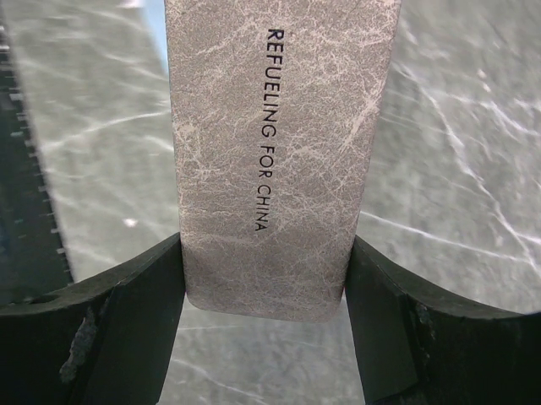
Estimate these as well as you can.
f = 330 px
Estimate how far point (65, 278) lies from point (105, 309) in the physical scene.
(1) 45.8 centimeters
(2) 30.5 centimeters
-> (2)
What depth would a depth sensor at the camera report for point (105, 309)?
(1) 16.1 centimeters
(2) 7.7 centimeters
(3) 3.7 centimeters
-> (2)
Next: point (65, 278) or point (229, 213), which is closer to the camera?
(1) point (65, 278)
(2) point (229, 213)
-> (2)
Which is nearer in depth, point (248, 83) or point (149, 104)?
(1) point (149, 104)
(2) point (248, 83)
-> (2)
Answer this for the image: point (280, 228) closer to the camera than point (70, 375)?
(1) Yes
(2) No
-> (2)
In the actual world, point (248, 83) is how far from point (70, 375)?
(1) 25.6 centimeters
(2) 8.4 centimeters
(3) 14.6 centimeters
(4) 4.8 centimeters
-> (2)
